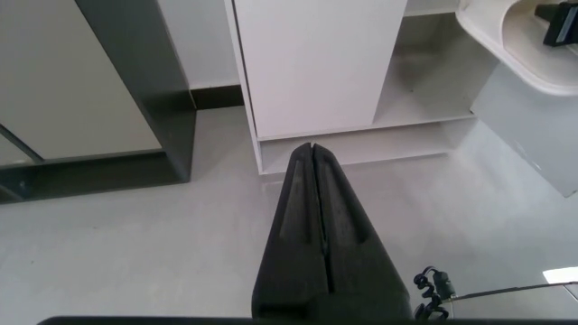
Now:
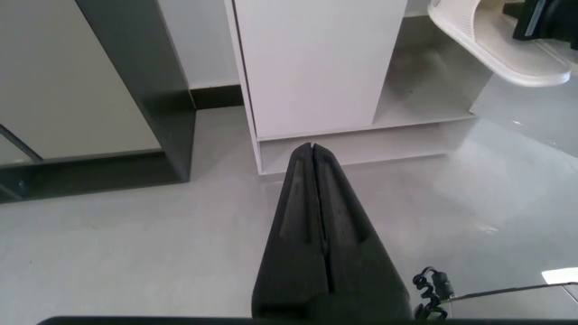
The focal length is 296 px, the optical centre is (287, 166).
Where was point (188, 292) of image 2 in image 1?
[188, 293]
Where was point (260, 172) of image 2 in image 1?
[260, 172]
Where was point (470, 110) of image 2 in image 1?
[471, 109]
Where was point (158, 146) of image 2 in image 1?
[159, 146]
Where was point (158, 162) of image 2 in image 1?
[159, 162]
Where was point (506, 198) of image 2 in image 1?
[507, 197]
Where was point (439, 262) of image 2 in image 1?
[439, 262]
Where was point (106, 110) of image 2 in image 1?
[106, 111]
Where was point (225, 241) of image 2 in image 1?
[225, 241]
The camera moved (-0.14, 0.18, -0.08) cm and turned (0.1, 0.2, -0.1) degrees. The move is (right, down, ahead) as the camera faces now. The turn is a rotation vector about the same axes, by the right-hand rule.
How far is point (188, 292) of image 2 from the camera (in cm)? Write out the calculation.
Same point in image 1: (188, 293)
Lens distortion: small
With the camera's turn undone = (188, 293) rotated by (-0.1, -0.2, 0.1) degrees = (187, 294)
Disparity in y = 294 - 292 = 2 px, too small to triangulate
Depth by eye ≈ 60.0 cm
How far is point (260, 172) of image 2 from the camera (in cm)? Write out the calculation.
Same point in image 1: (260, 172)
Lens distortion: small
With the camera's turn undone = (260, 172) rotated by (-0.1, -0.2, 0.1) degrees = (259, 172)
Disparity in x = 259 - 260 = -1 px, too small to triangulate
Depth by eye ≈ 73.9 cm
